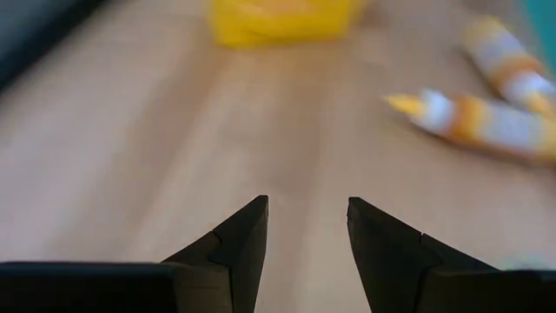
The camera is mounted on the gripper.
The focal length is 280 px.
What is the distance between the yellow tray near (278, 20) and point (4, 235), measured point to point?
(A) 43.0 cm
(B) 24.6 cm
Answer:
B
camera to point (488, 99) distance pls
(A) 5.6 cm
(B) 12.0 cm
(C) 25.6 cm
(D) 2.6 cm
Answer:
C
Between point (488, 99) and point (278, 129), how far is it?
(A) 31.3 cm
(B) 20.0 cm
Answer:
B
